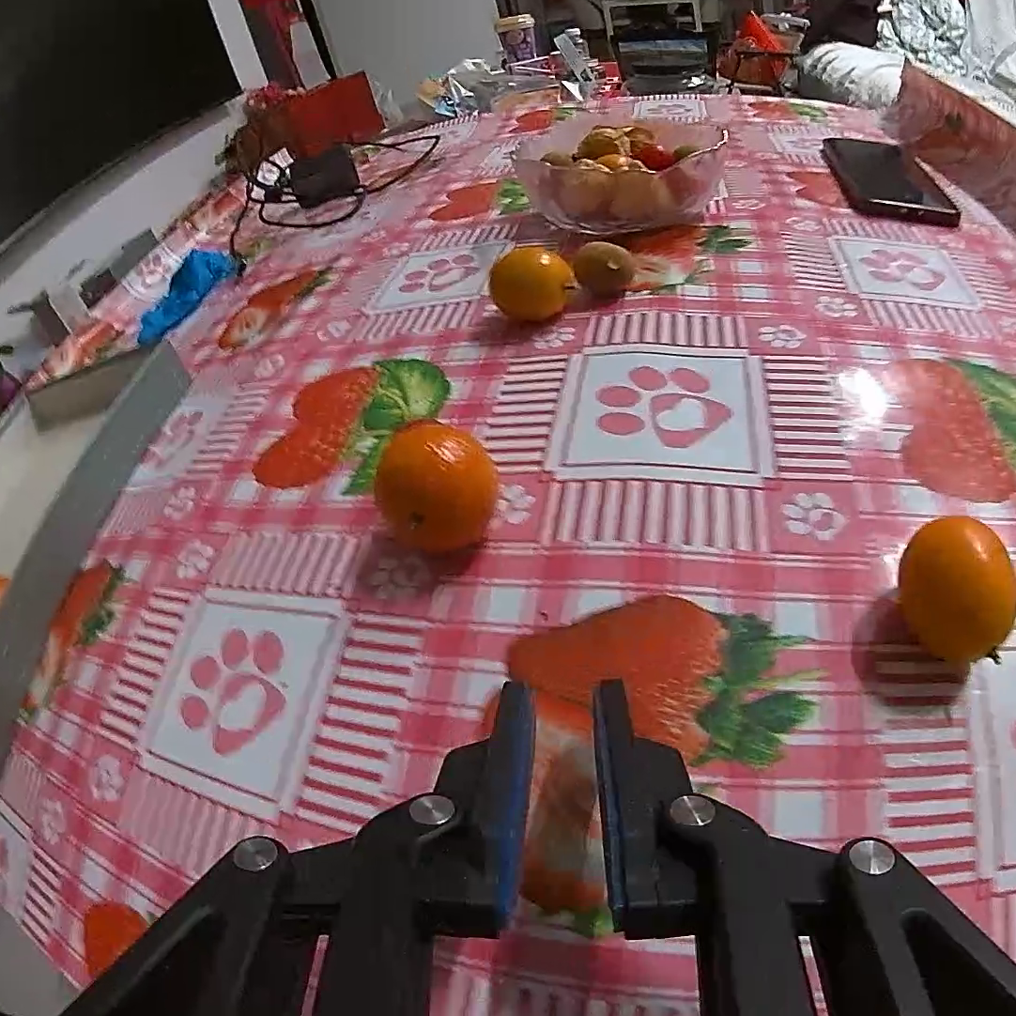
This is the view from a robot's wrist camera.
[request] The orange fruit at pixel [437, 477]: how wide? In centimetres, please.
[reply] about 3.5 centimetres
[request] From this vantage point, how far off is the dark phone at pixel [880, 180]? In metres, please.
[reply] about 0.291 metres
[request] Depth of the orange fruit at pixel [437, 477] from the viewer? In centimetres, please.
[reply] about 15.2 centimetres
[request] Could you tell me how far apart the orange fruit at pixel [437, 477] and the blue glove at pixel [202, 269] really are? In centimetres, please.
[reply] about 39.5 centimetres
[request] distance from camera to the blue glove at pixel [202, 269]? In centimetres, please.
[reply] about 36.3 centimetres
